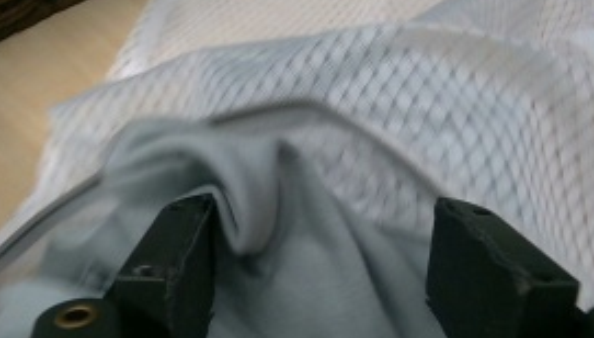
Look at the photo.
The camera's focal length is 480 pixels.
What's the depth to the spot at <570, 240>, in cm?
17.0 centimeters
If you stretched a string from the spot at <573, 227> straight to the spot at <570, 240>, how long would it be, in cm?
0.5 centimeters
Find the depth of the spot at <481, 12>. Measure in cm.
23.0 centimeters
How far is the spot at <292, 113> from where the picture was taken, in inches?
6.3 inches
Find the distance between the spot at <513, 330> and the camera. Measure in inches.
2.8 inches
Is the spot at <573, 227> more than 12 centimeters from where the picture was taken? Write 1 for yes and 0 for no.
1
